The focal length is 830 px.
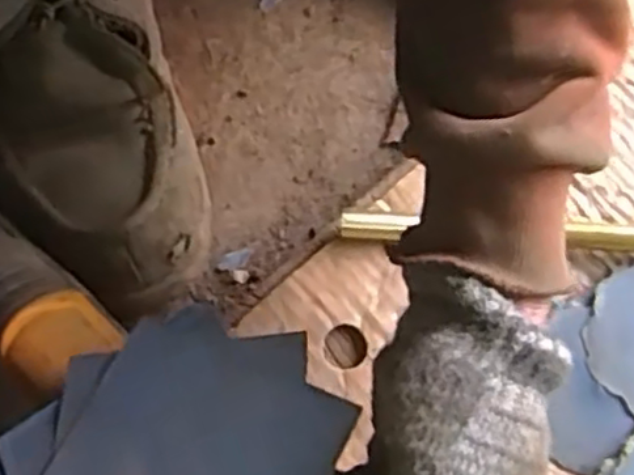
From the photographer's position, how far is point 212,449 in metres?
0.349

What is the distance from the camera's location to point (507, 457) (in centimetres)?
28.9

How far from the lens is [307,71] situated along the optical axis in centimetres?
54.9

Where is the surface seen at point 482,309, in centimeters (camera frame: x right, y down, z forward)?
(6.0, 2.6, 29.6)

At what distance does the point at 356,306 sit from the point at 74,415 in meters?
0.157

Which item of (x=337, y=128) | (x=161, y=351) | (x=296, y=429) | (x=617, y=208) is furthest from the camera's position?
(x=337, y=128)

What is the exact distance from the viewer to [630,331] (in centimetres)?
43.5

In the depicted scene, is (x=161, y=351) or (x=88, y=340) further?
(x=88, y=340)

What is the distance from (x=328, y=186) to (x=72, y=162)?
0.147 metres

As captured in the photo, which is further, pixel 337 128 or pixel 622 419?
pixel 337 128

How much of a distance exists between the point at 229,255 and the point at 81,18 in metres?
0.153

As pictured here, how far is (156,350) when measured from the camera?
37.8cm

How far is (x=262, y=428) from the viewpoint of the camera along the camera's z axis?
0.346m

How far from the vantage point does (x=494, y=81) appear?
0.300 m

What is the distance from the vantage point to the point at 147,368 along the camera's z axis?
0.375 meters

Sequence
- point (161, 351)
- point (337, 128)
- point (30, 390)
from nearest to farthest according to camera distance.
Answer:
1. point (161, 351)
2. point (30, 390)
3. point (337, 128)

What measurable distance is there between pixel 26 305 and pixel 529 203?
0.257 meters

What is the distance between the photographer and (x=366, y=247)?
468 millimetres

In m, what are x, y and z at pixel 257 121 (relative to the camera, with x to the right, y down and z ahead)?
(-0.037, -0.074, 0.544)

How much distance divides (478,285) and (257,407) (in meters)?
0.112

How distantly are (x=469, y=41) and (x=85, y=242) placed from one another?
0.256 m

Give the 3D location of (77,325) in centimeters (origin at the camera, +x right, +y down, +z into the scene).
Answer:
(-11.8, 4.4, 42.7)

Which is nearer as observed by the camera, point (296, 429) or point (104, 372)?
point (296, 429)
